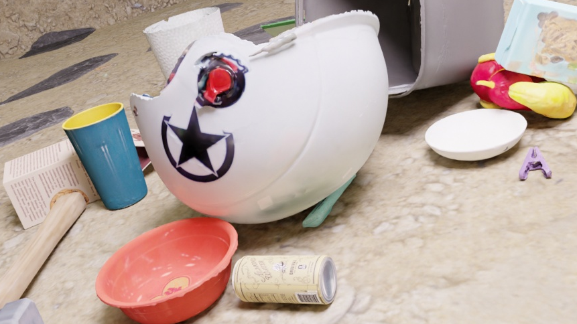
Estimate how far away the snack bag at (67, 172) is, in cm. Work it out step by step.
Edges: (8, 198), (144, 144)
Actual span ≈ 20.3 cm
Apparent span = √((144 - 8)² + (198 - 144)²) = 146 px
Focal length ≈ 610 px
Depth = focal length × actual span / apparent span = 610 × 20.3 / 146 = 84.8 cm
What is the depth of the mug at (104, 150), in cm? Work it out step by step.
Edges: (89, 108), (123, 208)
Actual span ≈ 13.5 cm
Apparent span = √((123 - 89)² + (208 - 108)²) = 106 px
Depth = focal length × actual span / apparent span = 610 × 13.5 / 106 = 77.7 cm
